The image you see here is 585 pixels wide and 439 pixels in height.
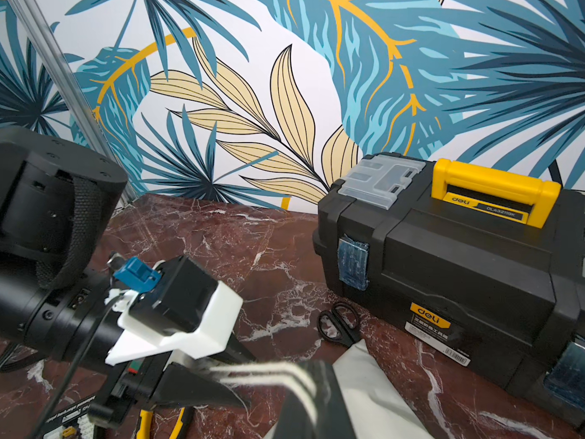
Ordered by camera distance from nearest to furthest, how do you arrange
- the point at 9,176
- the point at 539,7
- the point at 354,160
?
the point at 9,176
the point at 539,7
the point at 354,160

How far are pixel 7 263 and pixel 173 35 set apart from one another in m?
0.54

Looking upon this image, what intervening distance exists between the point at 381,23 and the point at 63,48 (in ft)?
2.37

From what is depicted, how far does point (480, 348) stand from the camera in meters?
0.33

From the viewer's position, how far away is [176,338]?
0.518ft

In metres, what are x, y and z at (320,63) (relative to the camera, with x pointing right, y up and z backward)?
(0.052, 0.266, -0.509)

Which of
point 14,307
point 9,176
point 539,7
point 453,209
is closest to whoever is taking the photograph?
point 9,176

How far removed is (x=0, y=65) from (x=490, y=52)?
3.083 ft

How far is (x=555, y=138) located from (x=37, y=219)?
65.9cm

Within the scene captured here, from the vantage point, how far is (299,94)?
55.3cm

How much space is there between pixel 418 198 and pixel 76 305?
364 millimetres

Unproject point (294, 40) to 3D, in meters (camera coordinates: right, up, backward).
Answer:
(0.006, 0.301, -0.503)

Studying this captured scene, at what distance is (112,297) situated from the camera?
19.7 cm

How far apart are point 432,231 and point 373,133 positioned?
281mm

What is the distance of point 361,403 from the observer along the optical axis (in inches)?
11.51

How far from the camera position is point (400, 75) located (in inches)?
18.62

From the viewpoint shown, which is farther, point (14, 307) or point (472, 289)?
point (472, 289)

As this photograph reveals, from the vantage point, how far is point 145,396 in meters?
0.19

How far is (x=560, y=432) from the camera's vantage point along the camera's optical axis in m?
0.31

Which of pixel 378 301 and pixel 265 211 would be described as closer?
pixel 378 301

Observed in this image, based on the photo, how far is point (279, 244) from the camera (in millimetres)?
624

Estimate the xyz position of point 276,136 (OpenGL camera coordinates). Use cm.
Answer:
(-3.3, 17.1, -62.1)
